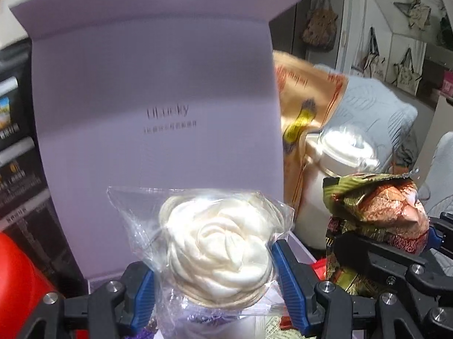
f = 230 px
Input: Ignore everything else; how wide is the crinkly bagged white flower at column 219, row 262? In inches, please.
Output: Around 1.9in across.
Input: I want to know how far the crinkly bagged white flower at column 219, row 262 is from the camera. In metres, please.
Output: Approximately 0.096m.
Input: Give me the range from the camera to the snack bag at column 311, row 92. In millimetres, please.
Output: Approximately 201mm.
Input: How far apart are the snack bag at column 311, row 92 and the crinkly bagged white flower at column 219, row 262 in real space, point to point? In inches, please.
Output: Estimated: 7.5in.
